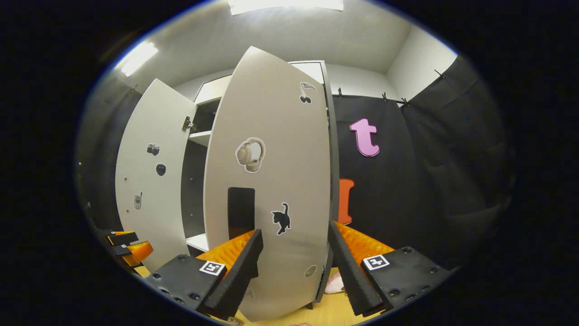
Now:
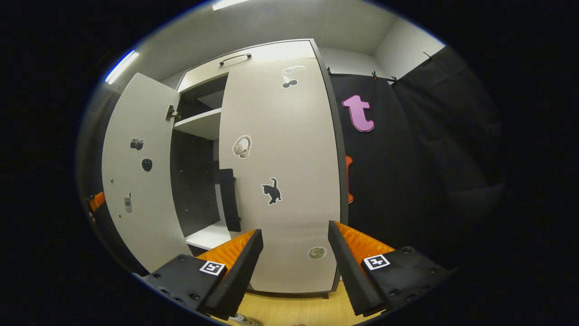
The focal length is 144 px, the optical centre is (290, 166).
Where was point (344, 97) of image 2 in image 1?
[352, 121]
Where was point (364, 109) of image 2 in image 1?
[371, 133]
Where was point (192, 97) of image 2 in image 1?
[208, 110]
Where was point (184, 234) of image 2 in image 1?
[186, 236]
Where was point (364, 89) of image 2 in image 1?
[373, 112]
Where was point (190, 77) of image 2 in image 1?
[208, 90]
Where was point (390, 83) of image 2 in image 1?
[399, 105]
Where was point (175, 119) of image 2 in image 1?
[191, 130]
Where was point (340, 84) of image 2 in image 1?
[349, 107]
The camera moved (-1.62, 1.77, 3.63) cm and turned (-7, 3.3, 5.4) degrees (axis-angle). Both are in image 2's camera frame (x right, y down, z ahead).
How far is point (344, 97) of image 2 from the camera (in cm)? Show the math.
Same point in image 1: (352, 121)
Lens distortion: too large to triangulate
Estimated depth: about 71.7 cm
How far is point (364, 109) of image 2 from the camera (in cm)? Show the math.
Same point in image 1: (371, 133)
Lens distortion: too large to triangulate
Estimated depth: about 68.9 cm
